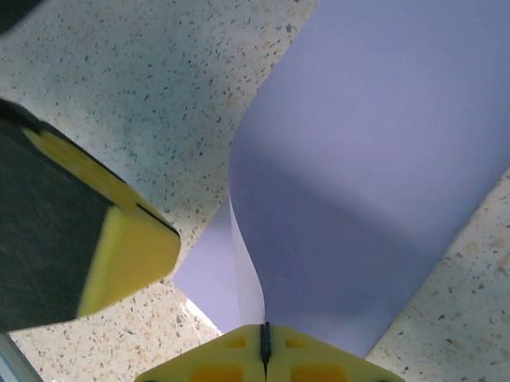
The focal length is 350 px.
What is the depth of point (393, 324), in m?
0.142
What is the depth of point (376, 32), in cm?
16.4
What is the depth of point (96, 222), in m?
0.096
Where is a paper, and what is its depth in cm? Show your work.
Pixel: (398, 106)
Endpoints: (264, 83), (464, 223)
Span in the image = √((464 - 264)² + (223 - 83)²) = 244 px
Physical span ≈ 11.8 cm
Depth = focal length · physical span / span in the image = 350 · 11.8 / 244 = 16.9 cm
